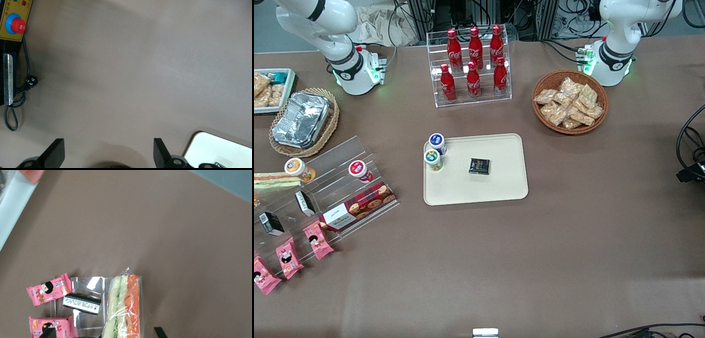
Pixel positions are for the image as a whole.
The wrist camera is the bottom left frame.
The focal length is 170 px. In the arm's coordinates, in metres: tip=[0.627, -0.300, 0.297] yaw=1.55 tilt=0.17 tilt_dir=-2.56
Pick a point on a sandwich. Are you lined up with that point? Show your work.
Sandwich: at (123, 317)
Going straight down, the gripper lands at: (117, 307)
Gap right in the picture: about 0.010 m
Gap up in the picture: about -0.014 m
Picture right, in the arm's axes = (cos(yaw), sin(yaw)) = (cos(1.55), sin(1.55)) = (0.021, 1.000)
Picture up, in the arm's axes = (-sin(yaw), cos(yaw)) = (-1.000, 0.021)
Move = gap right * picture right + gap up * picture up = 0.010 * (0.021, 1.000) + (-0.014) * (-1.000, 0.021) = (0.014, 0.010) m
New position = tip + move = (0.627, -0.300) + (0.014, 0.010) = (0.641, -0.290) m
Length of the move = sqrt(0.014^2 + 0.010^2) = 0.017 m
Lined up (within 0.02 m)? 0.017 < 0.02, so yes
